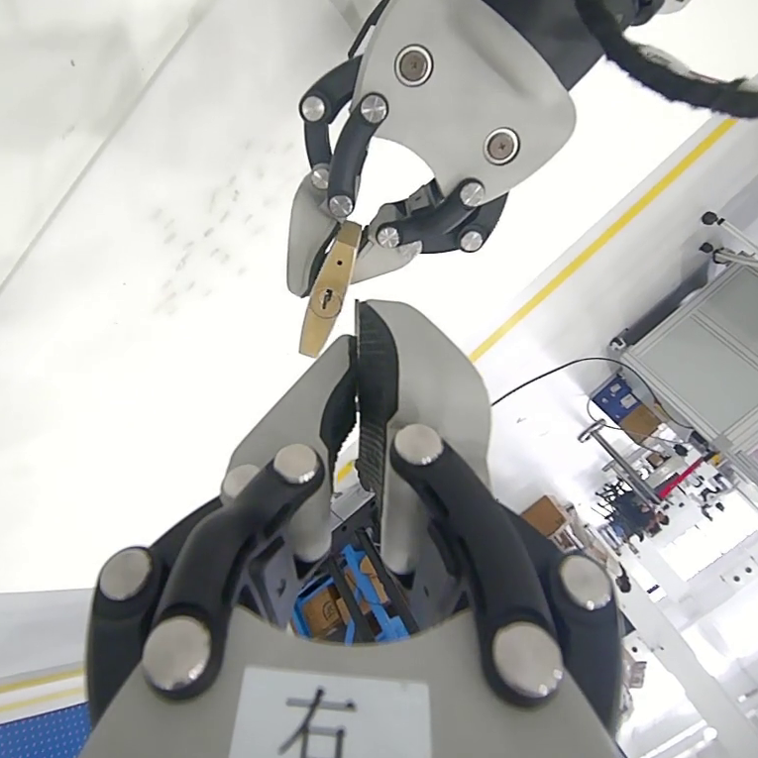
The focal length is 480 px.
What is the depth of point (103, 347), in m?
0.32
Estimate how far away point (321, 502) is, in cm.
8.6
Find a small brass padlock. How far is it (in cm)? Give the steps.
Location: (325, 291)
Endpoints: (307, 355), (351, 222)
Size in pixels = sqrt((351 - 307)^2 + (355 - 222)^2) = 140 px
Real size: about 5.3 cm
Depth = focal length * real size / size in pixels = 480 * 5.3 / 140 = 18.2 cm
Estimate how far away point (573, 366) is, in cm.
298.0
